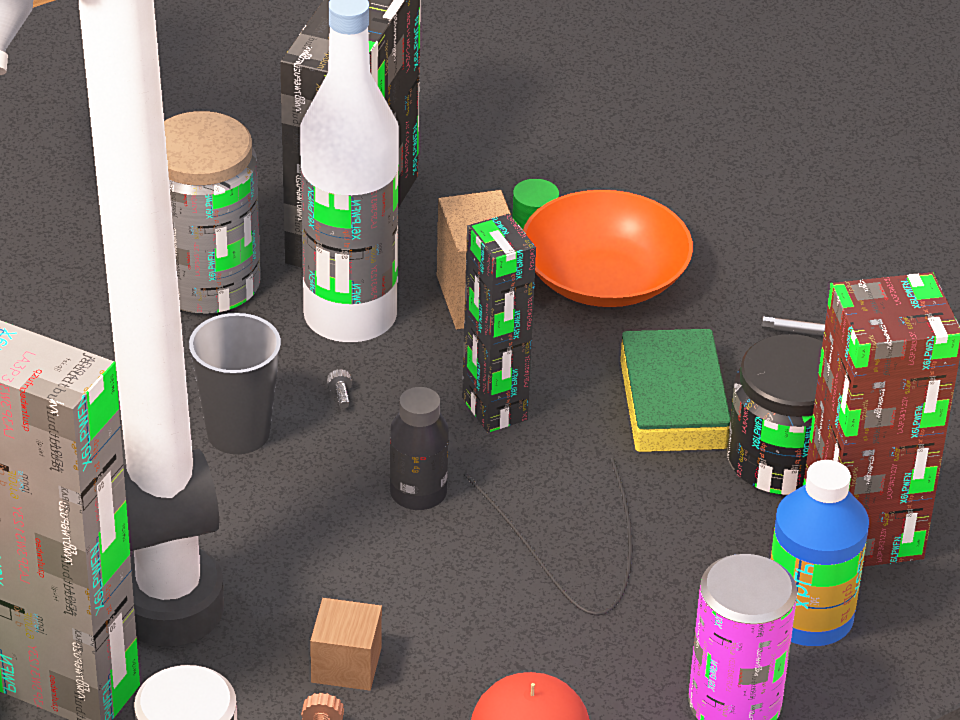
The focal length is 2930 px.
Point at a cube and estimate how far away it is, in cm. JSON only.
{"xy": [346, 644], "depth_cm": 205.1}
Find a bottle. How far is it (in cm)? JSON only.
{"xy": [822, 552], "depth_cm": 205.7}
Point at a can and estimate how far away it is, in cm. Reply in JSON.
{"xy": [742, 639], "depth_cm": 198.4}
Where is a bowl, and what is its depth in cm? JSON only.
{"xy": [608, 247], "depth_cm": 245.3}
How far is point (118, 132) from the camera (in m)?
1.86
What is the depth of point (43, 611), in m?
1.98
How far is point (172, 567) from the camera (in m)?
2.07
